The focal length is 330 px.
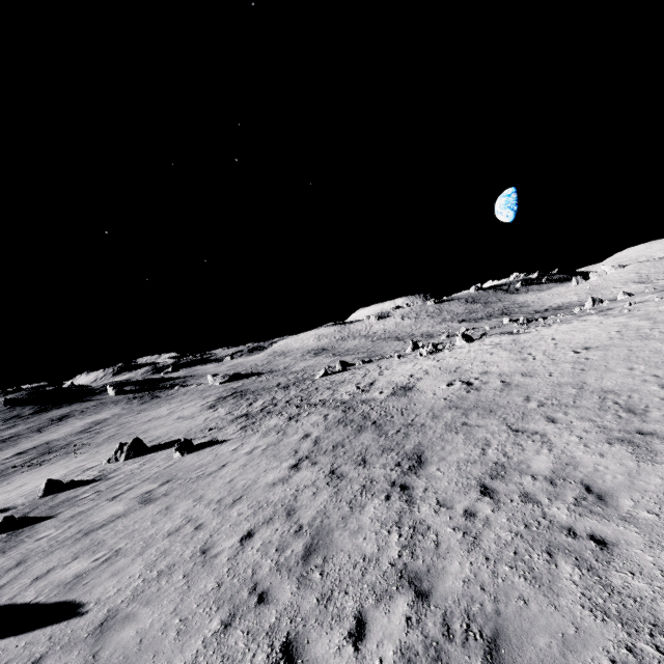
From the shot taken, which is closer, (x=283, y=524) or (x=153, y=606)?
(x=153, y=606)

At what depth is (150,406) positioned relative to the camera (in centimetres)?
5356

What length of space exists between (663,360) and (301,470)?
1319 centimetres

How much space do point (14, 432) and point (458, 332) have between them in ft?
261

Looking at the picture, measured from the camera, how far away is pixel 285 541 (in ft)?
24.9

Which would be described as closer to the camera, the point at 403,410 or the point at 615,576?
the point at 615,576

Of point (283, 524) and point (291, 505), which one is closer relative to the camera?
point (283, 524)

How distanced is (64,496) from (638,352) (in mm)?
26847

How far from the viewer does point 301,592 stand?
5.94 meters

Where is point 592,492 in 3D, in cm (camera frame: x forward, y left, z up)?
(651, -512, -314)

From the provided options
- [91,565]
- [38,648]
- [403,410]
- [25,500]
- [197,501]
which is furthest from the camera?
[25,500]

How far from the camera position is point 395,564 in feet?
19.8

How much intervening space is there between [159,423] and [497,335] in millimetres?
34649

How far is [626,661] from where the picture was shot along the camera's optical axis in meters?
3.72

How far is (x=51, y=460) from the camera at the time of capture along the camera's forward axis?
92.9 feet

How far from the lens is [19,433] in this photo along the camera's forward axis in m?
55.8

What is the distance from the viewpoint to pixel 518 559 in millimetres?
5449

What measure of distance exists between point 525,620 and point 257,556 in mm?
5195

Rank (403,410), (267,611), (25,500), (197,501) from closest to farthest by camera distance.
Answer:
(267,611) → (197,501) → (403,410) → (25,500)

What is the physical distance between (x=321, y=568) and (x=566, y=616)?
3.99 meters

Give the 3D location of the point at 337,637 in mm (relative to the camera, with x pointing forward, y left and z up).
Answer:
(4914, -84, -4522)

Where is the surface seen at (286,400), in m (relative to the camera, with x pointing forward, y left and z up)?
(29.22, 3.97, -6.07)

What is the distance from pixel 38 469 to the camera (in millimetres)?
25953
